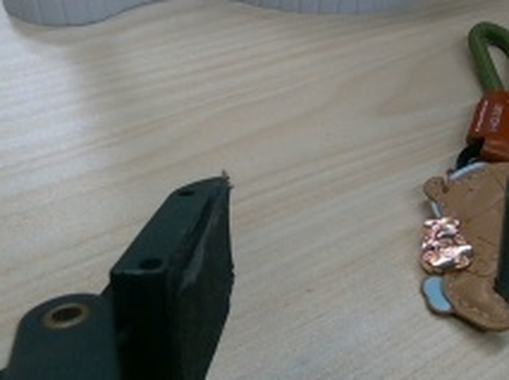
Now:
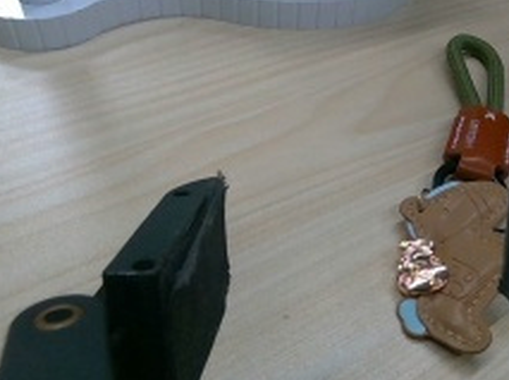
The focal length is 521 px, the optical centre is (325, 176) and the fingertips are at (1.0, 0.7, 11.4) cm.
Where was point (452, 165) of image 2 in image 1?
[476, 148]
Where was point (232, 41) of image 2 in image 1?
[254, 23]
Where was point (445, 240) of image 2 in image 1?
[470, 219]
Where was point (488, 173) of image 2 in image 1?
out of view
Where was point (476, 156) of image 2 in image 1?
[500, 140]
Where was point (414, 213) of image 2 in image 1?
[438, 193]
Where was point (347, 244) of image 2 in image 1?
[371, 222]
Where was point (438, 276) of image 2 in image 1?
[463, 254]
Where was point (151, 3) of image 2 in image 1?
out of view
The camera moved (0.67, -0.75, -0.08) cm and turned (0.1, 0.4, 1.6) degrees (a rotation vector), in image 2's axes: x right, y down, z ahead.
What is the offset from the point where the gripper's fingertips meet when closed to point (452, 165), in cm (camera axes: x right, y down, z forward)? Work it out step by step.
In image 1: (476, 148)
Lens distortion: small
Without the rotation = (476, 148) rotated by (-0.1, -0.4, -1.6) degrees = (471, 145)
Parallax in y = 145 - 165 = -20 px
Pixels from centre = 145 - 176 = -31 px
Depth = (focal length * move down - pixels from centre * move ahead) / parallax = (521 * (-0.75) - (-31) * (-0.08)) / (-20) = (-390.75 - 2.48) / (-20) = -393.23 / (-20) = 19.7 cm
Right of the camera = (x - centre x) * depth / focal length = (452 - 325) * 19.7 / 521 = 4.8 cm
Down from the camera = (y - centre y) * depth / focal length = (165 - 176) * 19.7 / 521 = -0.4 cm
Offset = (right, down, depth) - fingertips = (4.8, -0.4, 19.7) - (1.0, 0.7, 11.4) = (3.8, -1.1, 8.3) cm
Is that point where the fingertips would close? no
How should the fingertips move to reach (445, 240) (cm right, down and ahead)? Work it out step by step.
In image 1: (470, 219)
Lens distortion: small
Without the rotation = (470, 219) rotated by (-0.1, -0.4, -1.6) degrees = (467, 216)
Parallax in y = 216 - 240 = -24 px
Pixels from centre = 216 - 176 = 40 px
Depth = (focal length * move down - pixels from centre * move ahead) / parallax = (521 * (-0.75) - 40 * (-0.08)) / (-24) = (-390.75 - (-3.2)) / (-24) = -387.55 / (-24) = 16.1 cm
Right of the camera = (x - centre x) * depth / focal length = (445 - 325) * 16.1 / 521 = 3.7 cm
Down from the camera = (y - centre y) * depth / focal length = (240 - 176) * 16.1 / 521 = 2.0 cm
Offset = (right, down, depth) - fingertips = (3.7, 2.0, 16.1) - (1.0, 0.7, 11.4) = (2.7, 1.3, 4.7) cm
Is that point where the fingertips would close? no
